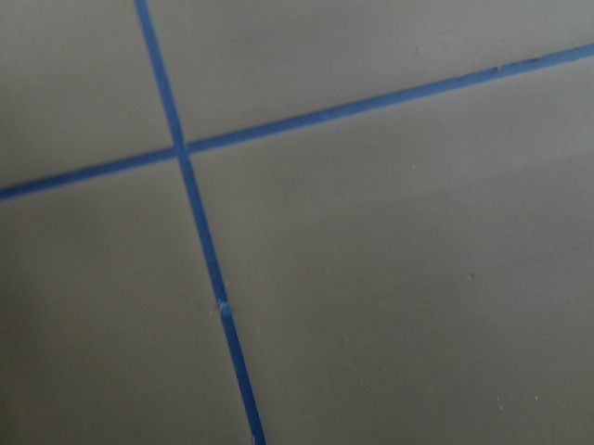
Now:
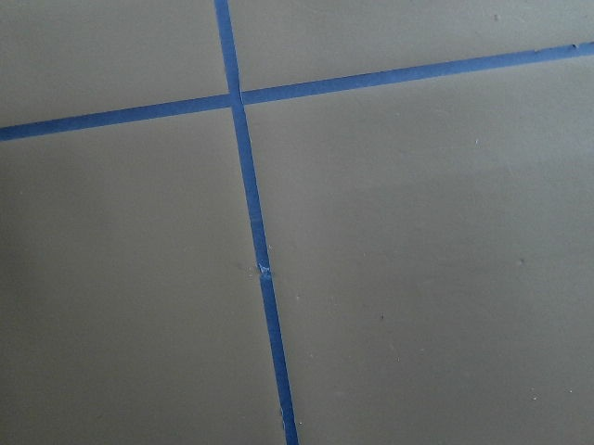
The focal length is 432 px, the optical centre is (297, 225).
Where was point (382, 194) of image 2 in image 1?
[328, 225]
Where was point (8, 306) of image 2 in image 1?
out of view
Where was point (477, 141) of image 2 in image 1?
[413, 167]
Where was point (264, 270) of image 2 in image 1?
[223, 306]
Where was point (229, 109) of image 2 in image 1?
[176, 160]
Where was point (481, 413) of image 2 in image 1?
[447, 427]
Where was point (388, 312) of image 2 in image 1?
[345, 337]
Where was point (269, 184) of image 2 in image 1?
[220, 226]
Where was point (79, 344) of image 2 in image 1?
[58, 390]
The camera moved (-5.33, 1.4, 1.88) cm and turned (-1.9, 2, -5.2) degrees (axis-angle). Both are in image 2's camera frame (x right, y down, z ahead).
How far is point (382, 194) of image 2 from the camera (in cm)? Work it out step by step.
Same point in image 1: (328, 225)
Lens distortion: small
Corrected for the turn = (328, 225) rotated by (1.9, -2, 5.2) degrees = (313, 213)
Shift in x = 313 - 382 = -69 px
Pixels from centre = 313 - 297 = 16 px
Depth = (focal length · move right - pixels from centre · move ahead) / shift = (432 · (-5.33) - 16 · 1.88) / (-69) = (-2302.56 - 30.08) / (-69) = -2332.64 / (-69) = 33.8 cm
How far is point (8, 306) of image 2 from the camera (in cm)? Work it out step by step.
Same point in image 1: out of view, so can't triangulate
Estimated depth ≈ 33.5 cm
